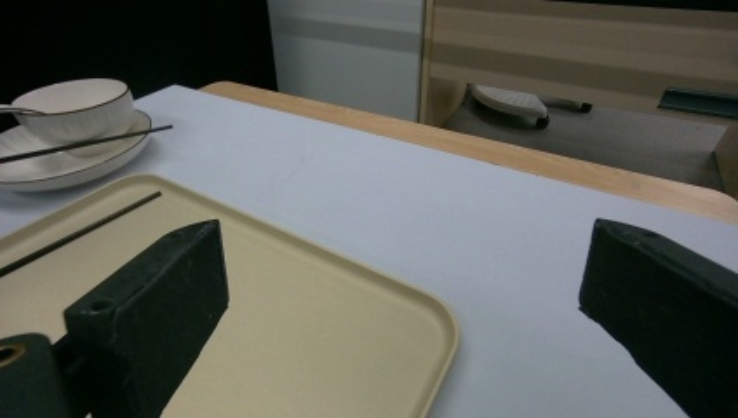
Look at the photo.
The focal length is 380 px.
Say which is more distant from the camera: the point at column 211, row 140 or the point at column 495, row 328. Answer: the point at column 211, row 140
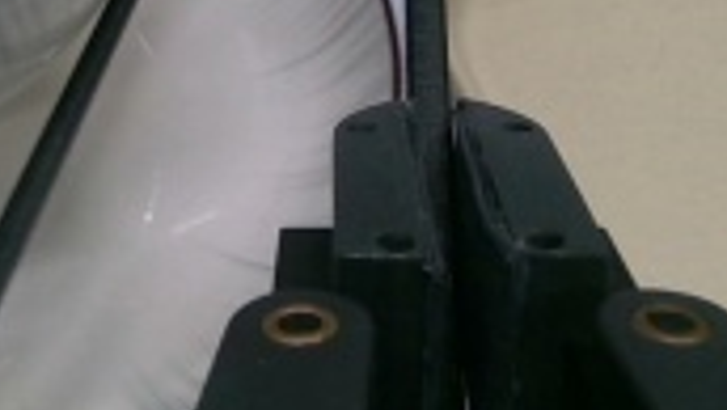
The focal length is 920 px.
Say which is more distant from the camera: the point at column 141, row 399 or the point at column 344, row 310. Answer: the point at column 141, row 399
